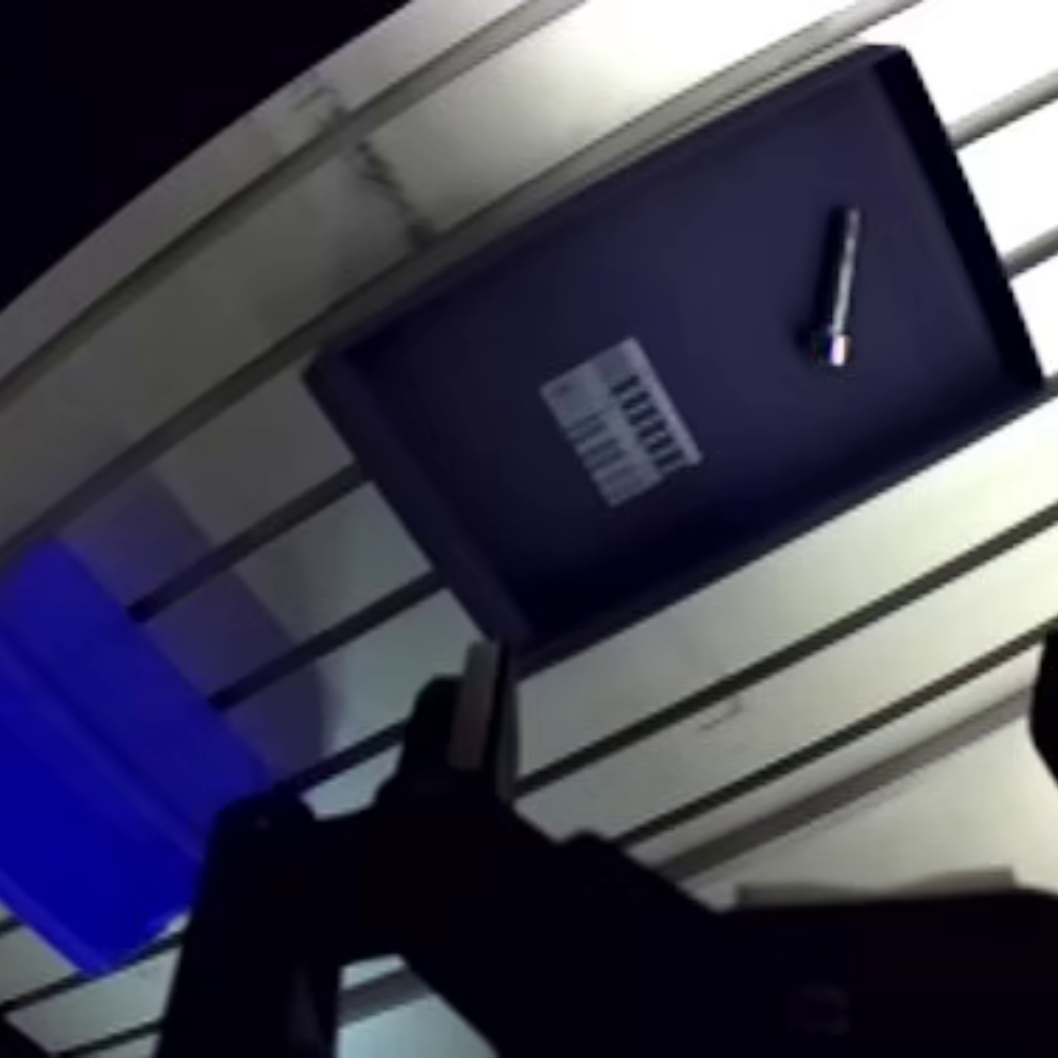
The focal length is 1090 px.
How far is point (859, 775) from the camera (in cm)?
44.8
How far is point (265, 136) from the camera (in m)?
0.32
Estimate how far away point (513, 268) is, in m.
0.34
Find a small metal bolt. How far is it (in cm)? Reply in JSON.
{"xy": [839, 285], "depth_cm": 33.3}
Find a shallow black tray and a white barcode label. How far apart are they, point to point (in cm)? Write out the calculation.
Shallow black tray: pixel (755, 465), depth ≈ 36.9 cm
White barcode label: pixel (617, 423), depth ≈ 36.1 cm
Gap in the image plane ≈ 5.0 cm
Depth gap = 36.9 - 36.1 = 0.8 cm
Distance = √(gap in the image plane² + depth gap²) = √(5.0² + 0.8²) = 5.1 cm
